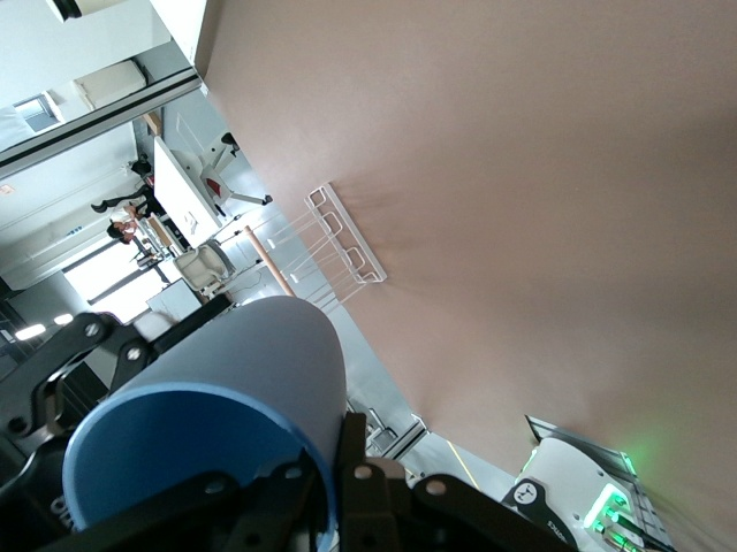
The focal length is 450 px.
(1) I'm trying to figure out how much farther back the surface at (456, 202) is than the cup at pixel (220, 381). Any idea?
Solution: about 506 millimetres
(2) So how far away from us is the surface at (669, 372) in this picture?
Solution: about 501 millimetres
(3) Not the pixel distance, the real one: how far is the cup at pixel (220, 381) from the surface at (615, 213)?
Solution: about 434 millimetres
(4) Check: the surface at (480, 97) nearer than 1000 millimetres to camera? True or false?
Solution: true
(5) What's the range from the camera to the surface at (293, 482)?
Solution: about 113 millimetres
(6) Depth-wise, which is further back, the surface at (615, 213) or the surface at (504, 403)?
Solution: the surface at (504, 403)
